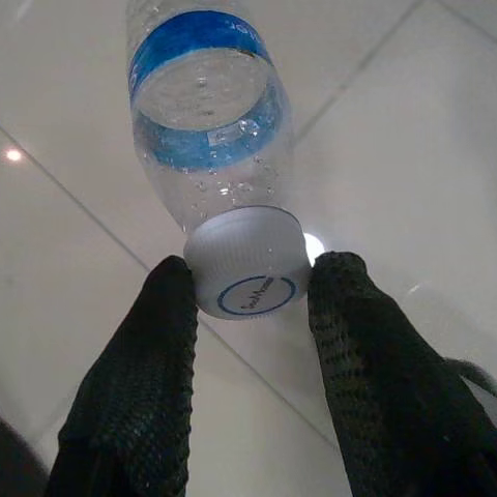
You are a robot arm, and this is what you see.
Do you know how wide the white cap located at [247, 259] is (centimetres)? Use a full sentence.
The real-world width of the white cap located at [247, 259] is close to 2.8 centimetres.
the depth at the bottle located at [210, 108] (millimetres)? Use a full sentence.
The z-distance from the camera to the bottle located at [210, 108] is 124 millimetres.
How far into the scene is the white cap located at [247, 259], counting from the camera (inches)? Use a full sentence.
The estimated depth of the white cap located at [247, 259] from the camera is 3.7 inches.
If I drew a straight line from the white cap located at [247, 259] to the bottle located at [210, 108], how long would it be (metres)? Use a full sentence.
Between the white cap located at [247, 259] and the bottle located at [210, 108], the distance is 0.053 metres.
